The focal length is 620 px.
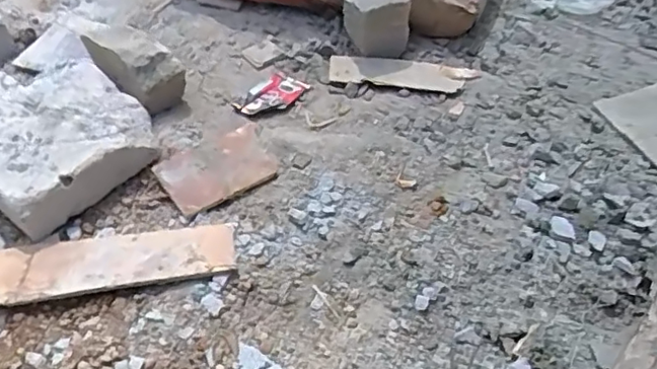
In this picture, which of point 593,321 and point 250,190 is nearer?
point 593,321

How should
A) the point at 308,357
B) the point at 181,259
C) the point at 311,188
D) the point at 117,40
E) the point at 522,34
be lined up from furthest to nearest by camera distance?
the point at 522,34, the point at 117,40, the point at 311,188, the point at 181,259, the point at 308,357

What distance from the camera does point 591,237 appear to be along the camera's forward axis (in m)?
0.761

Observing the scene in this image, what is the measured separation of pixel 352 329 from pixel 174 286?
21.4 centimetres

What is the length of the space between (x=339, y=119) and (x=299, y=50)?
0.602 feet

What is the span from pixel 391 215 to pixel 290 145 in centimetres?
18.7

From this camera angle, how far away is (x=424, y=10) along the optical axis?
1.010 m

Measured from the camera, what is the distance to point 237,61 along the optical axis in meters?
1.030

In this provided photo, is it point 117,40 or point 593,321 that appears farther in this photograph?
point 117,40

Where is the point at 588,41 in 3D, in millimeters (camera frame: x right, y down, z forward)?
(440, -243, 1047)

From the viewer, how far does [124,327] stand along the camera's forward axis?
699 millimetres

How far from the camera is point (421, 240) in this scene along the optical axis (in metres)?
0.761

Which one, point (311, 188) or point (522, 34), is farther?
point (522, 34)

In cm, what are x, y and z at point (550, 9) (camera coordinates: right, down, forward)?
(39.2, -30.9, 109.6)

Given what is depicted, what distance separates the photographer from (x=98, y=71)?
0.910 meters

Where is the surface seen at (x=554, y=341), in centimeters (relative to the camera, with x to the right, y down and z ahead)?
(25.1, 17.4, 68.8)

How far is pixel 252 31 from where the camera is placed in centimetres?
108.7

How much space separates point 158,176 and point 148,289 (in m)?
0.175

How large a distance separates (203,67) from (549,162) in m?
0.566

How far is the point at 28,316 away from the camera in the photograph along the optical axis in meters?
0.708

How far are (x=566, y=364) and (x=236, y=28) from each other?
76.3 cm

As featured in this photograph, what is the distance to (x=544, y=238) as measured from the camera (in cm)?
75.9

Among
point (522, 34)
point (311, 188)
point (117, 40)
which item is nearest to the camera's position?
point (311, 188)
